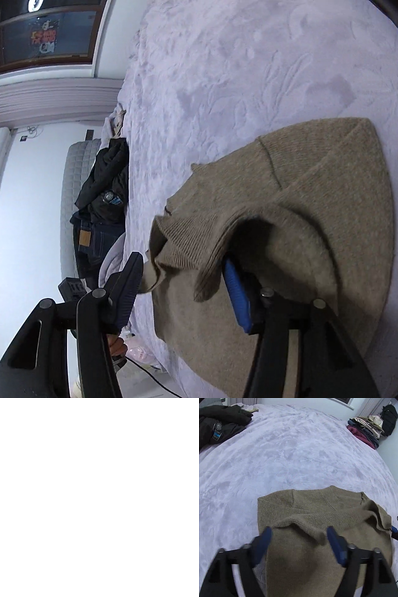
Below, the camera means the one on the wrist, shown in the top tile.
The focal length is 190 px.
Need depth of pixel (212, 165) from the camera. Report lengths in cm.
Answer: Around 19.2 cm.
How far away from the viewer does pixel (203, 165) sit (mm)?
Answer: Estimated at 209 mm.
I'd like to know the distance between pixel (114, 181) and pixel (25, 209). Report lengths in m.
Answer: Looks like 1.424 m.
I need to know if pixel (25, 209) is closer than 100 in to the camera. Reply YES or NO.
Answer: YES.
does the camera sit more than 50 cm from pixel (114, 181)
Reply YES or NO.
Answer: YES.
